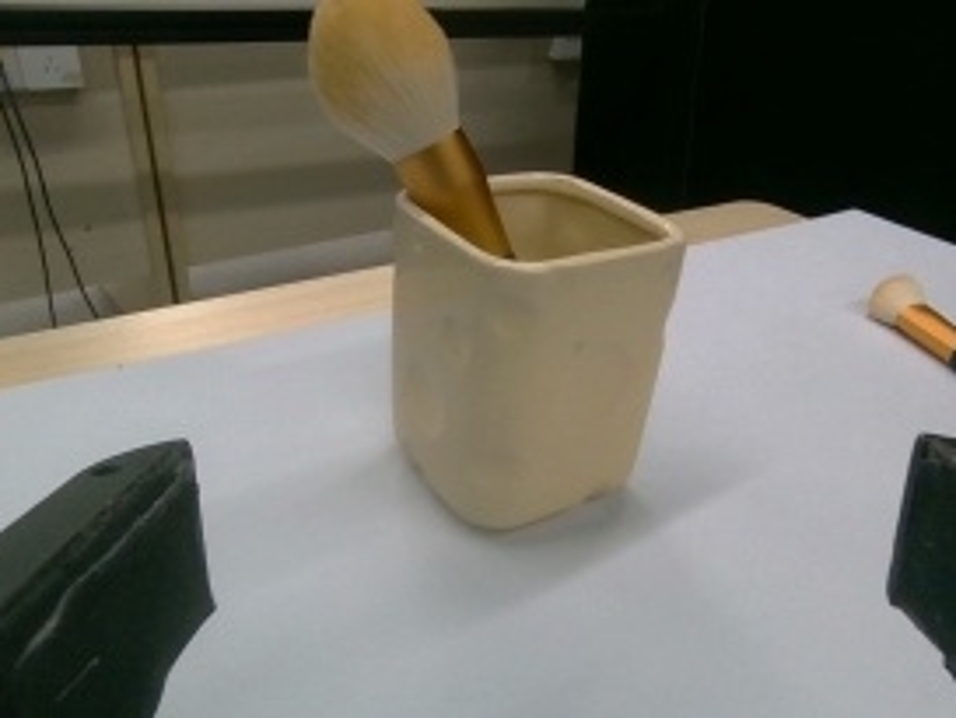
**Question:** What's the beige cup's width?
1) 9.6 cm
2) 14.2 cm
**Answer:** 1)

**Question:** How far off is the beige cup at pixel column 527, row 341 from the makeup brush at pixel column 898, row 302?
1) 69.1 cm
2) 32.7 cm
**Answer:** 2)

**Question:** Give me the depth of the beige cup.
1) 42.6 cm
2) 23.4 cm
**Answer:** 2)

